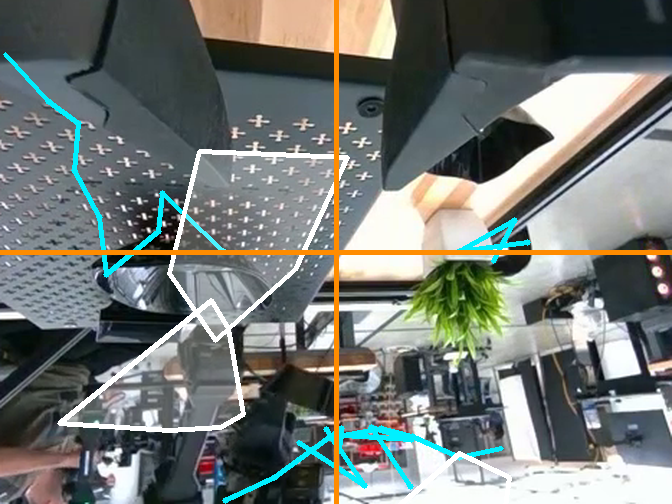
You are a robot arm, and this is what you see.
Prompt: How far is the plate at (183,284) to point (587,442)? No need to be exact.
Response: Around 4.89 meters, point to point.

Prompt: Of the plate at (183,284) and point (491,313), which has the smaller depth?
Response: I'd say the plate at (183,284).

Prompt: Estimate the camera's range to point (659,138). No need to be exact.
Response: Roughly 2.21 meters.

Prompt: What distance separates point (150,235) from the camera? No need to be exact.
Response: Its depth is about 0.25 meters.

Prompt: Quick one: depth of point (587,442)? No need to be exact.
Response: The camera is 4.22 meters from point (587,442).

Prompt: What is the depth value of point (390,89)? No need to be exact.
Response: 0.09 meters, roughly.

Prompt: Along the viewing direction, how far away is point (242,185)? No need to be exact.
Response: Approximately 0.22 meters.

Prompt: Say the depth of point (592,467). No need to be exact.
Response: Approximately 4.16 meters.

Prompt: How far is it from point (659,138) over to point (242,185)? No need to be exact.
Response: My estimate is 2.61 meters.

